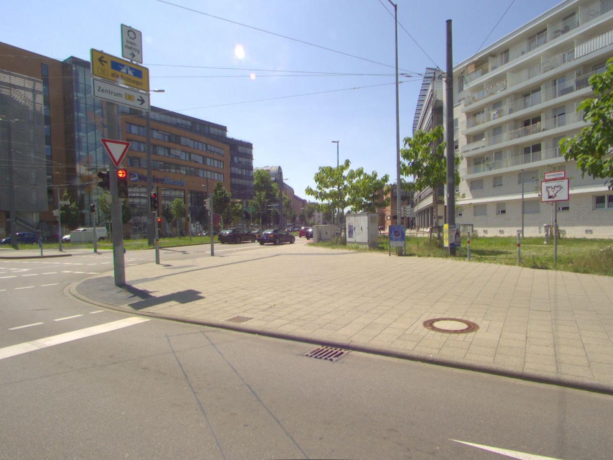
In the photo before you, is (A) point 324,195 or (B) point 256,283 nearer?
(B) point 256,283

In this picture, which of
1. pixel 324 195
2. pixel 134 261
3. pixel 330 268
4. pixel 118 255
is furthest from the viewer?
pixel 324 195

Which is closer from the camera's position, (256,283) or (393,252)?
(256,283)

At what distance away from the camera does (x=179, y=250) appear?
2735 cm

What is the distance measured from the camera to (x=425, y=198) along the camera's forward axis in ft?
219

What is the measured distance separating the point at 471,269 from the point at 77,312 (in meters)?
9.98

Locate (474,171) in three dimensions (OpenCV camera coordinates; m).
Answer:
(21.53, -7.23, 48.03)

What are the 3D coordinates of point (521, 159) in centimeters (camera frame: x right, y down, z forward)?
(2356, -744, 4124)

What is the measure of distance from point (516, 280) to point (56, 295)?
1129 centimetres

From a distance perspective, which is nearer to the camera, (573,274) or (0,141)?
(573,274)

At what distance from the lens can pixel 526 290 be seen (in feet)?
25.0

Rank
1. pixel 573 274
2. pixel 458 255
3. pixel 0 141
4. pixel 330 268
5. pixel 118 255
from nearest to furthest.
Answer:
pixel 573 274 < pixel 330 268 < pixel 458 255 < pixel 118 255 < pixel 0 141

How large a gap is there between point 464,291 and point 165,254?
771 inches

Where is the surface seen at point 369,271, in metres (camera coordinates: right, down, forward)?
(1.91, 1.20, 11.30)

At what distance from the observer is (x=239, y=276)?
11463 millimetres

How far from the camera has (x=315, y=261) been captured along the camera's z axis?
14886 mm

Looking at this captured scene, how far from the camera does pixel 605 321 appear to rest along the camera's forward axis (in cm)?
541

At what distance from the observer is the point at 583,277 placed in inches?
350

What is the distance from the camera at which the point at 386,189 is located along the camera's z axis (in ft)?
115

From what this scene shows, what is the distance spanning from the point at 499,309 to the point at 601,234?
3568 centimetres

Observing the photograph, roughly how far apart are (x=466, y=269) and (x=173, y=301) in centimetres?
811

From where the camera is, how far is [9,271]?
574 inches

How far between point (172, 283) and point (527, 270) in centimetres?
991
